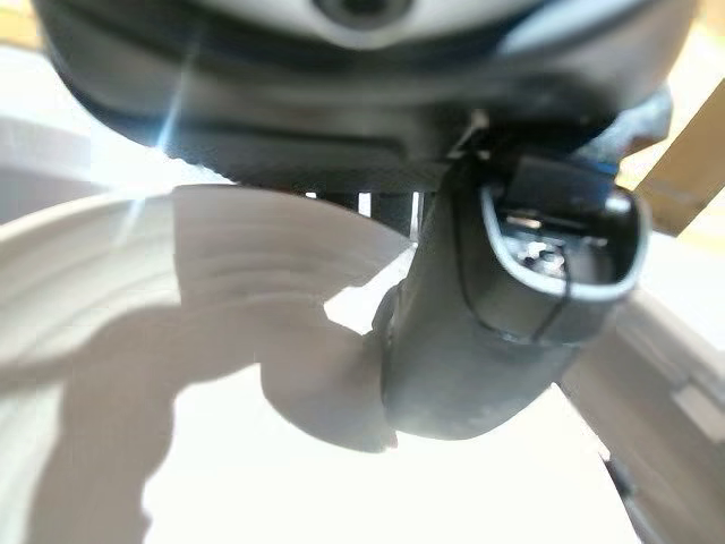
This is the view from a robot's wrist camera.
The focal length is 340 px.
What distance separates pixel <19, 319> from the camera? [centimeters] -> 8.2 cm
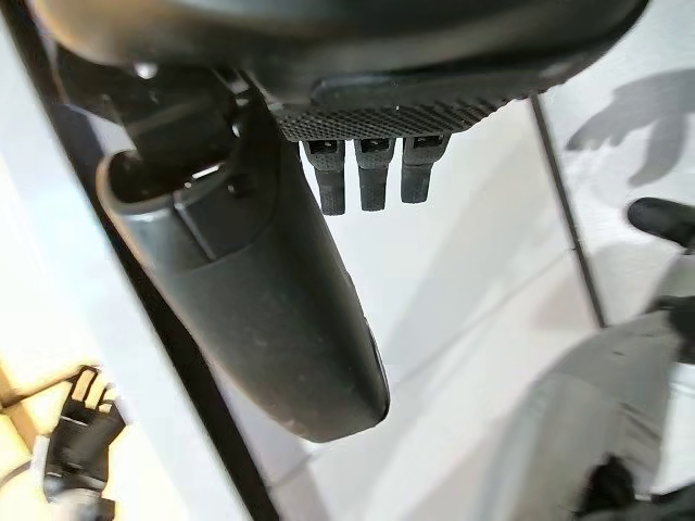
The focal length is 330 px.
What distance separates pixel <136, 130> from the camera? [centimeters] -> 4.8 cm
